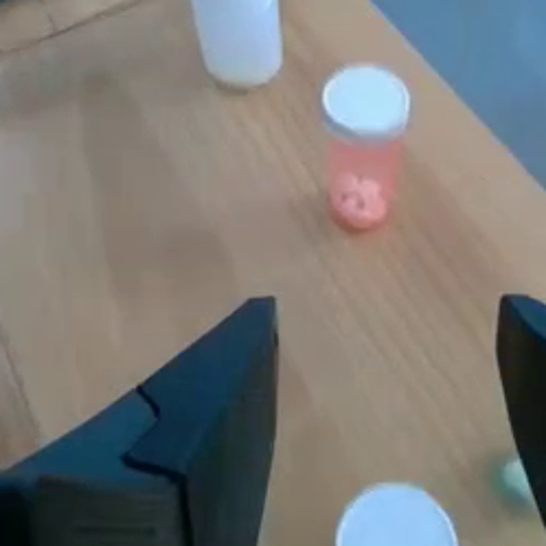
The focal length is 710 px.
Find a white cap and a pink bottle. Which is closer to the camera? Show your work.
White cap: at (397, 542), depth: about 14.9 cm
Pink bottle: at (365, 91), depth: about 21.9 cm
Compare the depths: 14.9 < 21.9
Closer: white cap
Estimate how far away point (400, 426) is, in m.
0.23
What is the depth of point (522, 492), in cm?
21.7
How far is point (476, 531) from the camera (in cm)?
21.2
